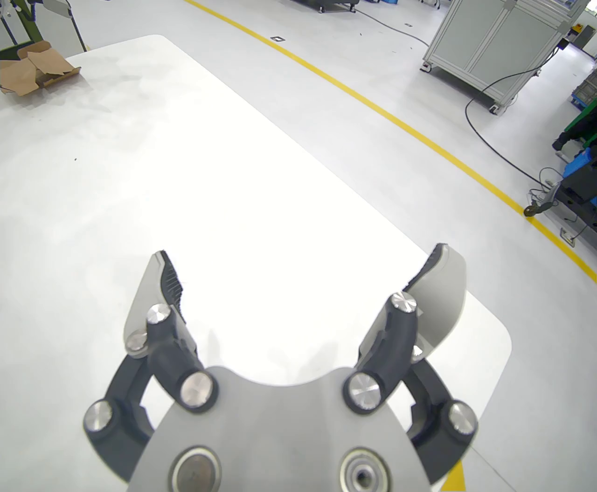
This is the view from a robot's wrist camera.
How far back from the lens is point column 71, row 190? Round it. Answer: 30 cm
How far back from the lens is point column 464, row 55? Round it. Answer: 196 cm
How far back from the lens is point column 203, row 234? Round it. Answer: 30 cm
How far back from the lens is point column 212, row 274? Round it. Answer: 27 cm
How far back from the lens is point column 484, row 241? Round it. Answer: 120 cm
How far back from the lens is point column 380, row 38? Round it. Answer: 253 cm
